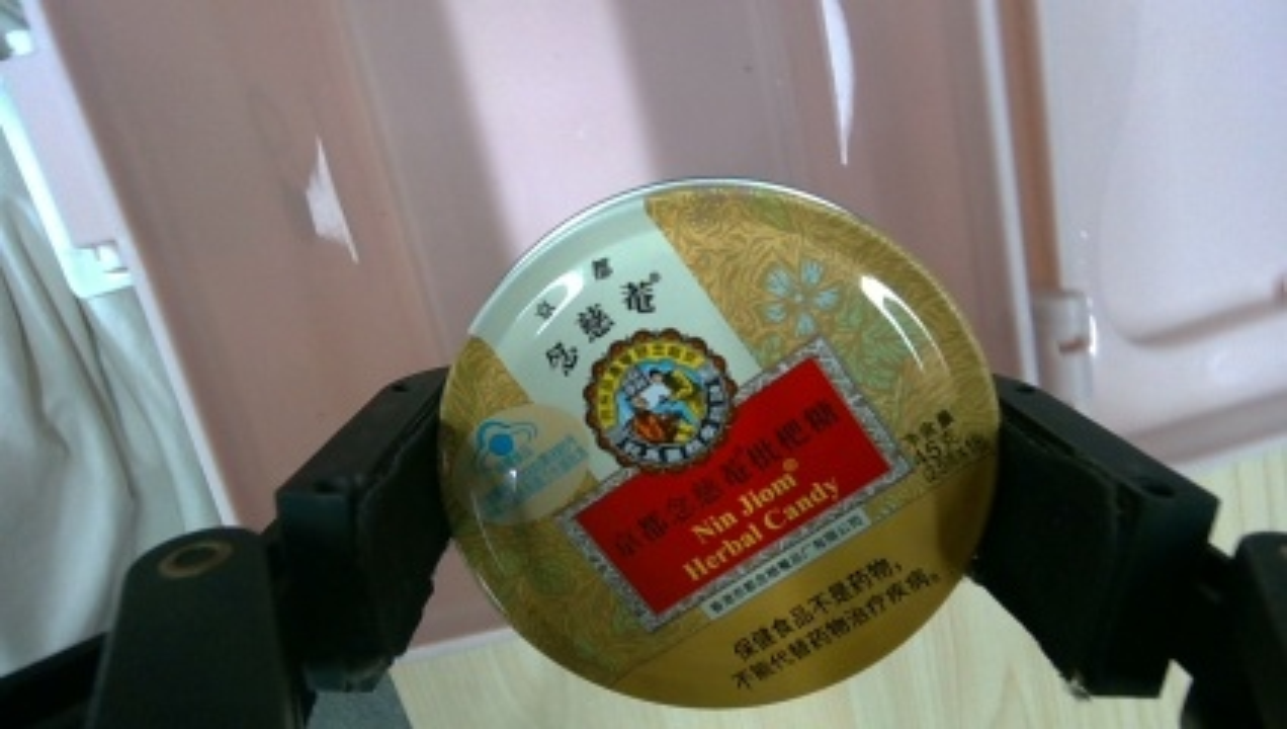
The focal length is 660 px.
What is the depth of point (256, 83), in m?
0.227
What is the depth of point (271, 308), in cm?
24.3
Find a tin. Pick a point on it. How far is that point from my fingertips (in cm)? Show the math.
Where the fingertips would meet: at (694, 402), depth ≈ 11.2 cm
Tin: at (714, 441), depth ≈ 7.1 cm
Forward = object depth - fingertip depth = 7.1 - 11.2 = -4.1 cm
Right of the fingertips ≈ -0.1 cm
Down from the fingertips ≈ 0.2 cm
Total distance = sqrt(forward^2 + right^2 + down^2) = sqrt((-4.1)^2 + (-0.1)^2 + 0.2^2) = 4.1 cm
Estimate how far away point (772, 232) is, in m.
0.066
